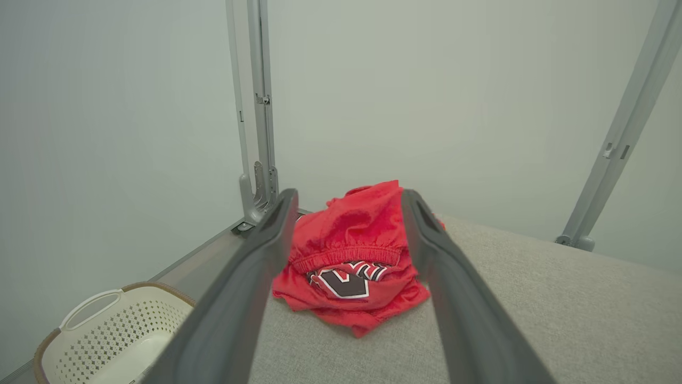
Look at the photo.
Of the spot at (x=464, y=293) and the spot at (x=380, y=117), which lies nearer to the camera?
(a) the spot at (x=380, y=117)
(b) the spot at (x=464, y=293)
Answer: (b)
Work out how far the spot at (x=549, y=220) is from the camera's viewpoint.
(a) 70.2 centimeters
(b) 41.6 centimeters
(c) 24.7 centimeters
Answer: (a)
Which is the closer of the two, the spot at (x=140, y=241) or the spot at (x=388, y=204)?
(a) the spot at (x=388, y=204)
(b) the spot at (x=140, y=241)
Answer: (a)
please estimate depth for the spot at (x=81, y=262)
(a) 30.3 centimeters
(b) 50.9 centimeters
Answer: (b)
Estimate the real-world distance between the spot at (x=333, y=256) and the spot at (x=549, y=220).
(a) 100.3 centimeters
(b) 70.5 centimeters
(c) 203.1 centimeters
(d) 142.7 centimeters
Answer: (b)
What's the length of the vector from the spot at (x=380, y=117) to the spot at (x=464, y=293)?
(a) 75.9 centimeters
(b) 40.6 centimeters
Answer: (a)
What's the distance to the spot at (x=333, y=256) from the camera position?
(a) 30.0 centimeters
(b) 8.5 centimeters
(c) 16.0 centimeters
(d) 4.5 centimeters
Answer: (a)
